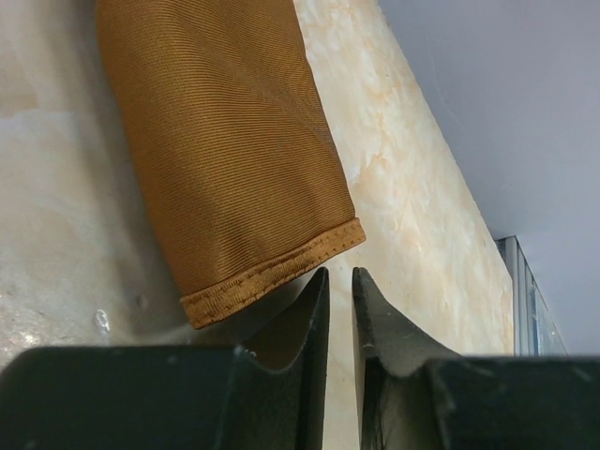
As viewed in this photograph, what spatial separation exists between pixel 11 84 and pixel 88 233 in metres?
0.036

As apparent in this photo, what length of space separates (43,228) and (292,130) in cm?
7.0

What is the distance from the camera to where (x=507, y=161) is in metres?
0.400

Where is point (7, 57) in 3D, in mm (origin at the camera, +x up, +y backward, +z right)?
(37, -96, -64)

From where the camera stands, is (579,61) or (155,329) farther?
(579,61)

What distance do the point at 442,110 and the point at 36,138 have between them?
0.362m

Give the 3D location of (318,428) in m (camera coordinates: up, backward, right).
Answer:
(-0.053, -0.105, 0.005)

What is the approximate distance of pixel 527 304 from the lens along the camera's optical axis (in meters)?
0.436

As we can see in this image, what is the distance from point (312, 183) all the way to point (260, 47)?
0.149ft

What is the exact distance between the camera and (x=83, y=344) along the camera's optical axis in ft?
0.307

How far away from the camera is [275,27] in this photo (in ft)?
0.449

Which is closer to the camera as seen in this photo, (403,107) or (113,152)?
(113,152)

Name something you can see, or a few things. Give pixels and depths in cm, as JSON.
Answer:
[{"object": "case", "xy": [218, 141], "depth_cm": 10.6}]

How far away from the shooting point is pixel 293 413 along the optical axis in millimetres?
54

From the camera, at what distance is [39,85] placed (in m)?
0.099

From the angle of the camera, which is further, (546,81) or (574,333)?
(574,333)

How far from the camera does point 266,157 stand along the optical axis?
0.117 metres

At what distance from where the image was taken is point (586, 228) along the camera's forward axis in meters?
0.420
